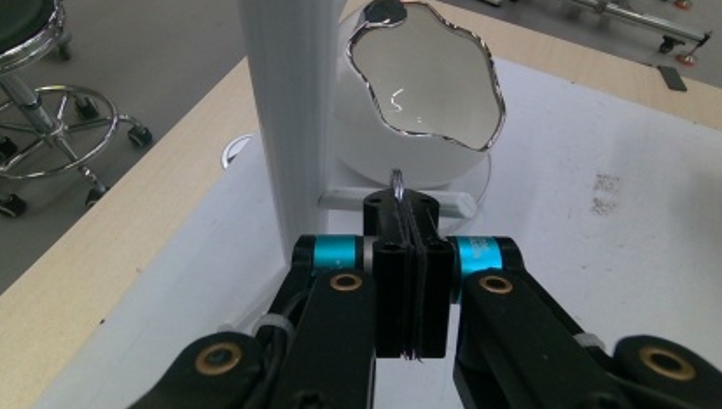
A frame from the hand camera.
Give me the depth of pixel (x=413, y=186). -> 26.0 centimeters.
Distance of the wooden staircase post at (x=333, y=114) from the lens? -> Not found.
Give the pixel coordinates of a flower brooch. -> Not in the image.
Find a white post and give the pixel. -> (x=287, y=117)
